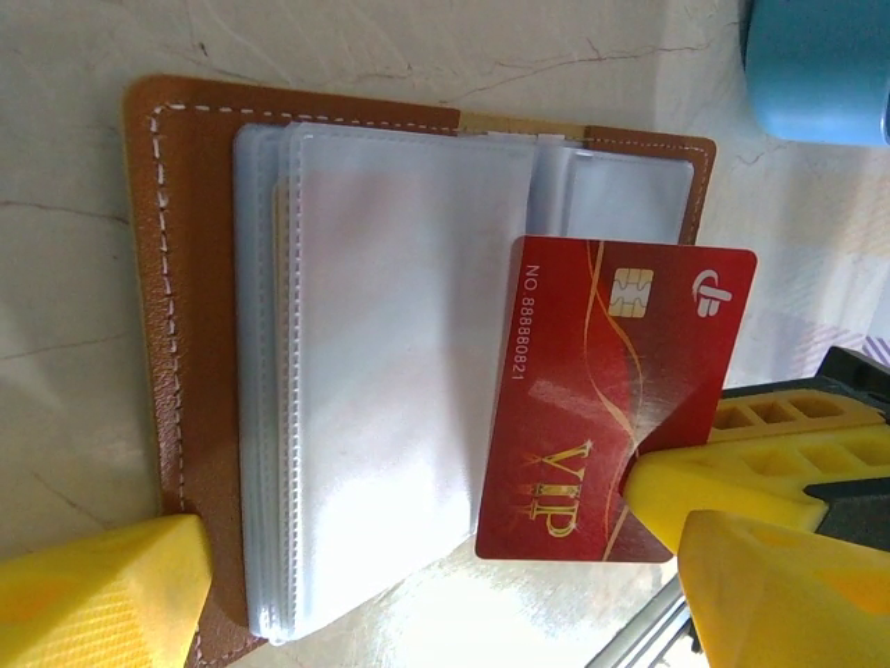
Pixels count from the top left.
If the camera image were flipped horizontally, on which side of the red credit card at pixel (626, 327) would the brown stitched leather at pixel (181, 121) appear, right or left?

Right.

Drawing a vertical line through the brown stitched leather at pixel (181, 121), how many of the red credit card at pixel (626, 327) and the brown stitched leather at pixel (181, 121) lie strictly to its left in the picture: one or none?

None.

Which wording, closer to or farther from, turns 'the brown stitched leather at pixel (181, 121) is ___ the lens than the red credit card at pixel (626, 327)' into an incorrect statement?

Farther from.

